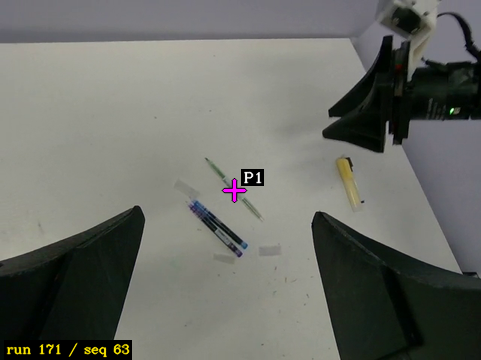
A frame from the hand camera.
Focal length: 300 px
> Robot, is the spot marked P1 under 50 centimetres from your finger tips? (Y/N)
Y.
